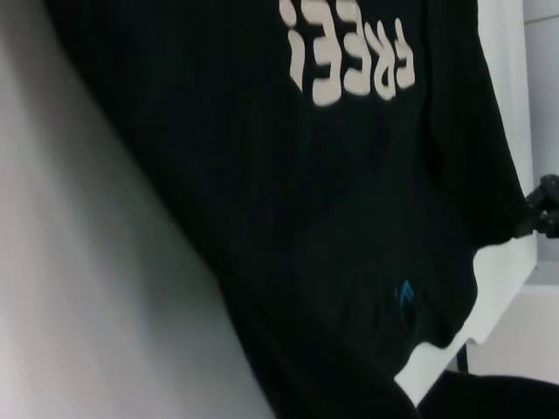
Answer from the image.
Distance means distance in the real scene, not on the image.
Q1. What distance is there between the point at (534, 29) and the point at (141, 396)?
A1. About 34.1 in apart.

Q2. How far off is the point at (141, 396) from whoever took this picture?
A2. The depth is 6.9 in.

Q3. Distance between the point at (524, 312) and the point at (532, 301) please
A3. 1.0 in or so.

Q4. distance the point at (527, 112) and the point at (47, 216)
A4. Looks like 32.7 in.

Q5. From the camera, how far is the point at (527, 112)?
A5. About 32.6 in.

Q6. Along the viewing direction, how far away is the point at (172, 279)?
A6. Somewhere near 7.5 in.

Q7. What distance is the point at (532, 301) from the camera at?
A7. The depth is 37.5 in.

